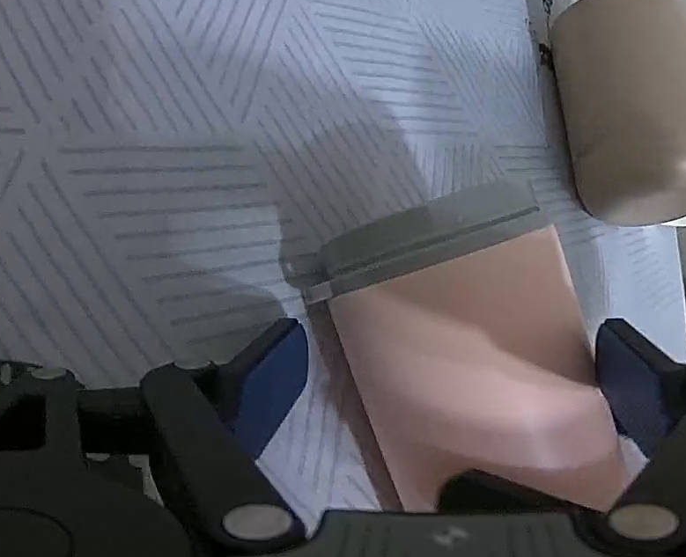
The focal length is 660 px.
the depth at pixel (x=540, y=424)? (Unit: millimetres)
approximately 137 mm
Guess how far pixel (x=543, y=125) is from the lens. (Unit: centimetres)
approximately 29.5 cm
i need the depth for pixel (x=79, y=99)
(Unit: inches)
approximately 5.6 in
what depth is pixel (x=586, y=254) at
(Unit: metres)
approximately 0.290 m
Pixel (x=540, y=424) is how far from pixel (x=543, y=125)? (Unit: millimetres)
approximately 196 mm
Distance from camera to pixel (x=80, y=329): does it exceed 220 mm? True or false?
false
